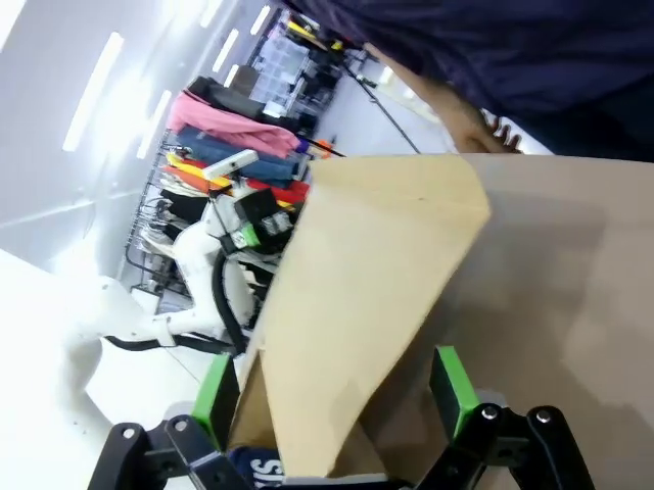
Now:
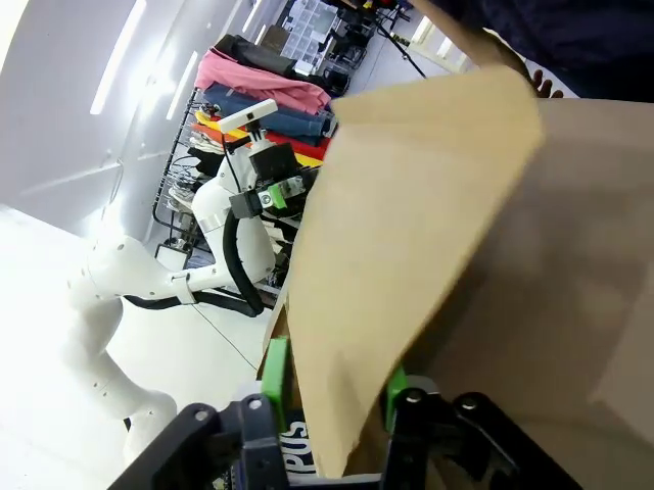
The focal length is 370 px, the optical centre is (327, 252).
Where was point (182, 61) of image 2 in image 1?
[154, 101]
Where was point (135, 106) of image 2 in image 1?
[108, 145]
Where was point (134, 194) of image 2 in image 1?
[105, 233]
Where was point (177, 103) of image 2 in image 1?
[149, 144]
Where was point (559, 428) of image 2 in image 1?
hidden
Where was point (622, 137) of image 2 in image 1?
[562, 189]
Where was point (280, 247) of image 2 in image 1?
[252, 290]
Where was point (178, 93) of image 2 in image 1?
[150, 133]
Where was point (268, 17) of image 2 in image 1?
[239, 57]
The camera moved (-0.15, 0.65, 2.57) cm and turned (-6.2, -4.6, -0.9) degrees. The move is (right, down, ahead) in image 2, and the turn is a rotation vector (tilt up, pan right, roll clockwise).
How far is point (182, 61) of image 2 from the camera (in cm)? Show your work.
In image 1: (154, 101)
Lens distortion: too large to triangulate
Estimated depth ≈ 413.1 cm
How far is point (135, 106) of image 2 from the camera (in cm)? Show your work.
In image 1: (108, 145)
Lens distortion: too large to triangulate
Estimated depth ≈ 342.4 cm
